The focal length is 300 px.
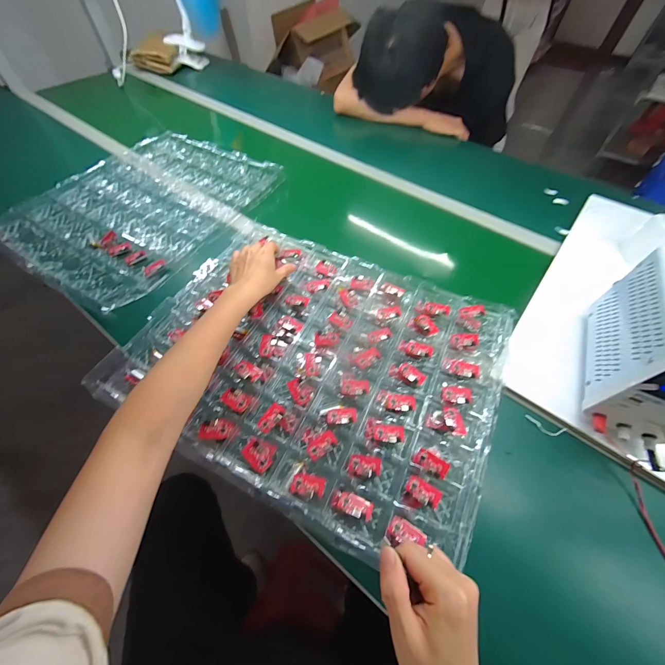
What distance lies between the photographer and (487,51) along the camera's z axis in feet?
2.941

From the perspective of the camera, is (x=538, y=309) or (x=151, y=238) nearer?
(x=151, y=238)

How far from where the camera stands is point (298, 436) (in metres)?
0.367

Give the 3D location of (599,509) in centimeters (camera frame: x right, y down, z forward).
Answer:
(32.6, 21.6, 36.1)

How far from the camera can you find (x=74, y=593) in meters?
0.173

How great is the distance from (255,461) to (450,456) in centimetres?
22.9

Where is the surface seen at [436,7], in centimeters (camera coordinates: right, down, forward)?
(27.9, -87.4, 79.7)

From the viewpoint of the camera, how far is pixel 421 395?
395 mm

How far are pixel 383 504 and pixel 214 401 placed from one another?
0.239m

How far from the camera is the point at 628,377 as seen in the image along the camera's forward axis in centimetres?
32.8

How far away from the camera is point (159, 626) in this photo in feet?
1.435

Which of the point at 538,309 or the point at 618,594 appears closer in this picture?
the point at 618,594

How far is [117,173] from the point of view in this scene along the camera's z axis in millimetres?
675

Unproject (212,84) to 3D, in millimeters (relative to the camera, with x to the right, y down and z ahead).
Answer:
(-450, -933, 1112)

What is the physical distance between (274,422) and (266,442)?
2.7cm

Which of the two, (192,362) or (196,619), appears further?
(196,619)

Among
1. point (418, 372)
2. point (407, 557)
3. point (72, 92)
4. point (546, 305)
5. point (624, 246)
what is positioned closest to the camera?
point (407, 557)

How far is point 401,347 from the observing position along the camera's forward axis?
0.443 metres

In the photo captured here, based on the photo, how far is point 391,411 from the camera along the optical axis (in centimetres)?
39.0

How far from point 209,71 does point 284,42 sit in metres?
1.165

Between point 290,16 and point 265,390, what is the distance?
2702mm

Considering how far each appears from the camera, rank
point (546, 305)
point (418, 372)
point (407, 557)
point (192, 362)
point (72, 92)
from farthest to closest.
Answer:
point (72, 92) > point (546, 305) > point (418, 372) > point (192, 362) > point (407, 557)

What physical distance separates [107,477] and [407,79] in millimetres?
1027
